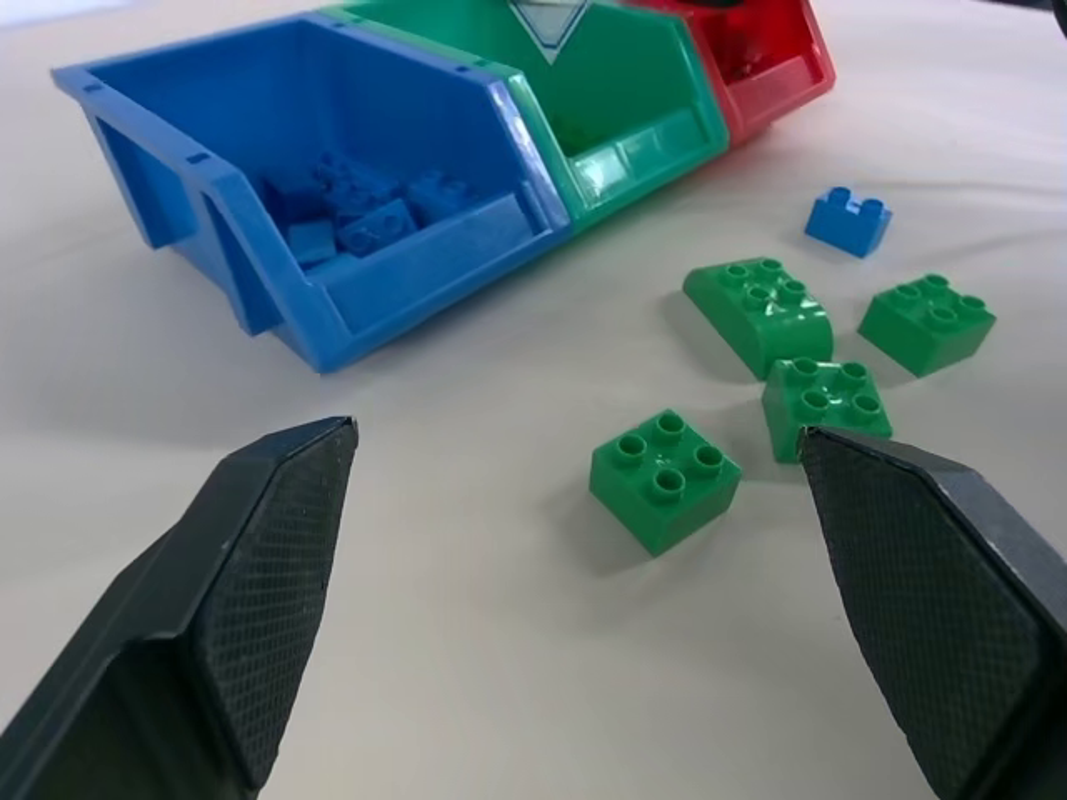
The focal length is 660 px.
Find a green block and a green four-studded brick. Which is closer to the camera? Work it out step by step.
Green block: at (657, 475), depth ~ 18.8 cm
Green four-studded brick: at (806, 392), depth ~ 21.2 cm
Comparison: 18.8 < 21.2
Answer: green block
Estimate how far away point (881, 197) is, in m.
0.351
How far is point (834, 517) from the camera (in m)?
0.093
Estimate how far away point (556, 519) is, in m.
0.205
